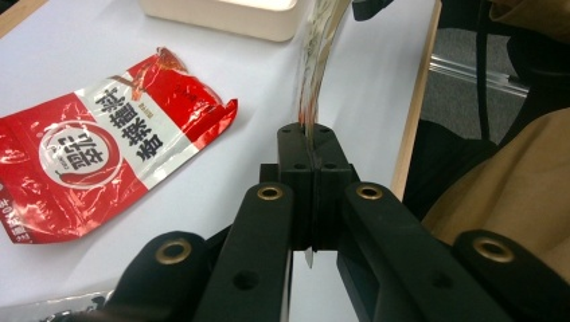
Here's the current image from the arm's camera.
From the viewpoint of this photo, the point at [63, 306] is 22 cm away.
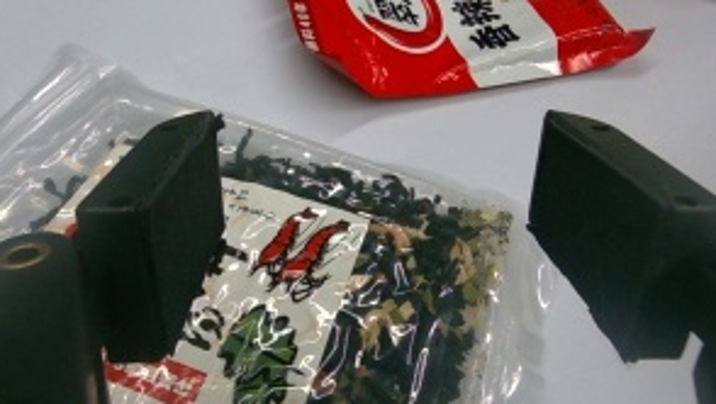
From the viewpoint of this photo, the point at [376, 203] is 23 cm away.
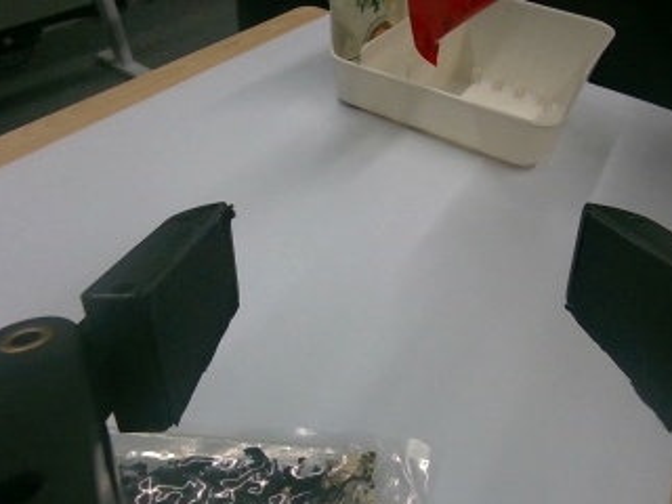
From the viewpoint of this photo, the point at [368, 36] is 44 cm away.
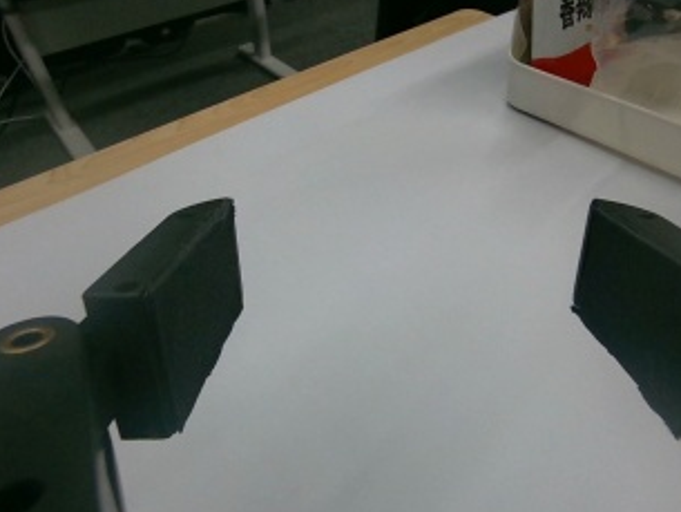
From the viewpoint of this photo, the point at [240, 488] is 24 cm away.
